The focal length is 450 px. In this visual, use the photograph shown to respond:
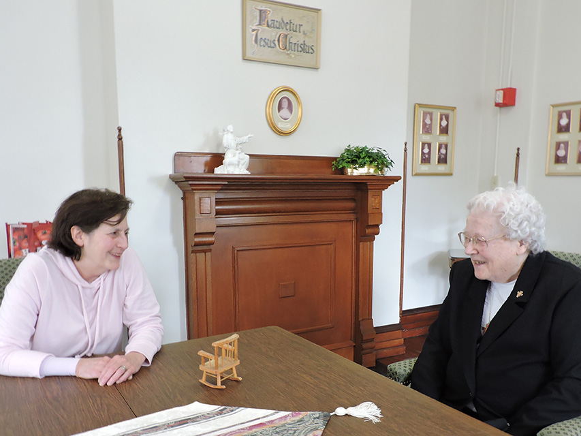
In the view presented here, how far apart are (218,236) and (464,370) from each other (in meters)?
1.63

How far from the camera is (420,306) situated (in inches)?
157

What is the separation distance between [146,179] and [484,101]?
3071mm

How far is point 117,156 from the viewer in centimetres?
248

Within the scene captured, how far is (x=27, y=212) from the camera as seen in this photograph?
8.57 ft

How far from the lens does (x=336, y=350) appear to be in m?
3.10

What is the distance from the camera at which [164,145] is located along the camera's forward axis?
2.56 m

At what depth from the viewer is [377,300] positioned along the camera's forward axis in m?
3.29

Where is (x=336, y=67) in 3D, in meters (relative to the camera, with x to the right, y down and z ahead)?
(0.31, -1.00, 3.00)

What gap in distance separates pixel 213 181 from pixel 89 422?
160 cm

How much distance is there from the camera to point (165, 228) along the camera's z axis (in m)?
2.61

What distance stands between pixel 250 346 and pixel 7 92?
2.07m

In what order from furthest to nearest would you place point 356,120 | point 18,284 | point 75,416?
point 356,120 → point 18,284 → point 75,416

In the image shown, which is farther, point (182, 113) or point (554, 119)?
point (554, 119)

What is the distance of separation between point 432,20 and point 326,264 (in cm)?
230

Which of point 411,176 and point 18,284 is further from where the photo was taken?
point 411,176

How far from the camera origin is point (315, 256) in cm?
299

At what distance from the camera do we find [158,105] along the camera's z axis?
8.29 ft

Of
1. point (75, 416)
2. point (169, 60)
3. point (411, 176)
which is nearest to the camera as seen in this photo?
point (75, 416)

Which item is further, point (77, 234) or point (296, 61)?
point (296, 61)

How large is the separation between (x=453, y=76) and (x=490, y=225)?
2.84 m

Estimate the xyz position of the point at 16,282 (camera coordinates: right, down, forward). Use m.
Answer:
(-0.83, 0.19, 1.39)

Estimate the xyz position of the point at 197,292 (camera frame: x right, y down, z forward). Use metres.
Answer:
(-0.53, 0.42, 2.60)
